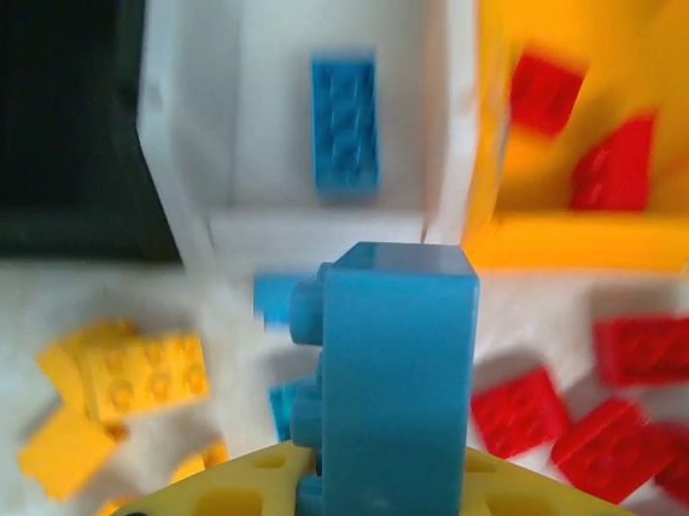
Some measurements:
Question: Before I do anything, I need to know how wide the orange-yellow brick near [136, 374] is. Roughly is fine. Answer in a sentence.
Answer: Edge to edge, the orange-yellow brick near [136, 374] spans 0.03 m.

